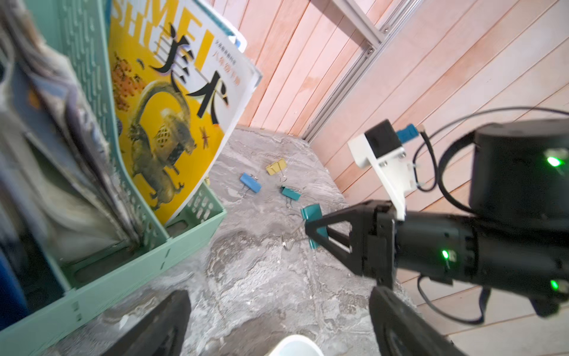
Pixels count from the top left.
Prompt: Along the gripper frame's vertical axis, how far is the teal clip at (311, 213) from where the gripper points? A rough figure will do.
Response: The gripper's vertical error to the teal clip at (311, 213), expressed in its own frame, is 6 cm down.

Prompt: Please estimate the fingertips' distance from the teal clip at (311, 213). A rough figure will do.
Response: It's 17 cm.

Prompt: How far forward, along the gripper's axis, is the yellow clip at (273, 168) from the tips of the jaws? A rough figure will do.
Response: Roughly 42 cm ahead of the tips.

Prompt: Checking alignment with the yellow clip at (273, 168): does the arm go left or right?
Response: Left, that's it.

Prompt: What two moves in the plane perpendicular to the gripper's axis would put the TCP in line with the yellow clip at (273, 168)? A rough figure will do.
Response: Go 2 cm to the left and 12 cm down.

